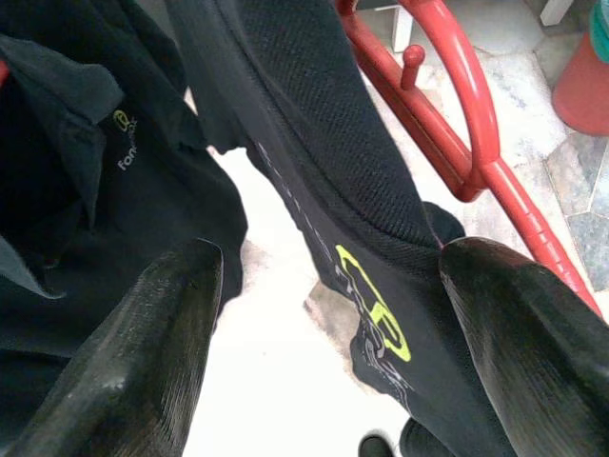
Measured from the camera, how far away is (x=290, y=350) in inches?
31.77

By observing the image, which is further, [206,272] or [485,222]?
[485,222]

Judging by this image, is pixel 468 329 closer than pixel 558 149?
Yes

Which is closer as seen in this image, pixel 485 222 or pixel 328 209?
pixel 328 209

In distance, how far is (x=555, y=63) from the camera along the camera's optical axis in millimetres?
951

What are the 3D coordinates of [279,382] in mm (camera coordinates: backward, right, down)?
(-791, -59, 317)

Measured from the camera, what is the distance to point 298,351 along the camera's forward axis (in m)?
0.805

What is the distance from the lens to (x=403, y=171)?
9.2 centimetres

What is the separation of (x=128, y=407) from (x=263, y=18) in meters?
0.077

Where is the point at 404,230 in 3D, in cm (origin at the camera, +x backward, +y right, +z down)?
(-9.5, 2.4, 0.1)

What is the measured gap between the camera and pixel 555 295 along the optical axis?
66 millimetres

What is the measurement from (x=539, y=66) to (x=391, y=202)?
1.093 metres

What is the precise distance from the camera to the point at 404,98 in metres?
0.117

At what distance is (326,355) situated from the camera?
0.795 metres

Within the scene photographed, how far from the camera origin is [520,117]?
0.922 metres

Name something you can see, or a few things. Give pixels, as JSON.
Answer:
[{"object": "red hanger", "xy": [475, 143]}, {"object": "yellow-green logo", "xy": [380, 312]}]

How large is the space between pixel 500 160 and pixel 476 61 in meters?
0.026
